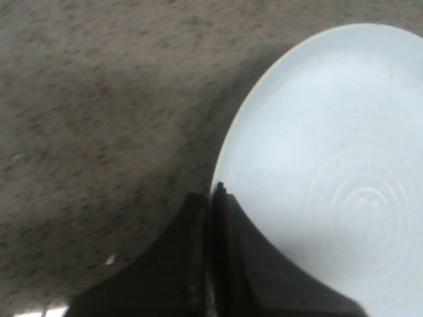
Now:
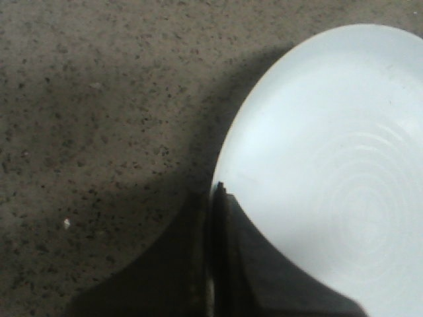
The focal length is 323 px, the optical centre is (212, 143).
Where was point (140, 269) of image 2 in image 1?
on the gripper
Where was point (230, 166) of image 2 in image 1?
moved
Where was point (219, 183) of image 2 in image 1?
moved
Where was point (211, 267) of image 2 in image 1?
on the gripper
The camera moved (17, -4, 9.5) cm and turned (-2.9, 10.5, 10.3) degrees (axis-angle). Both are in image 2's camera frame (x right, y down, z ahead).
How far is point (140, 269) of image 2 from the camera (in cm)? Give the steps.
In image 1: it moves with the camera, so can't triangulate
Depth ~ 6.8 cm
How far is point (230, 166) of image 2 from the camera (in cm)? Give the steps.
In image 1: it moved, so can't triangulate
Depth ~ 15.0 cm
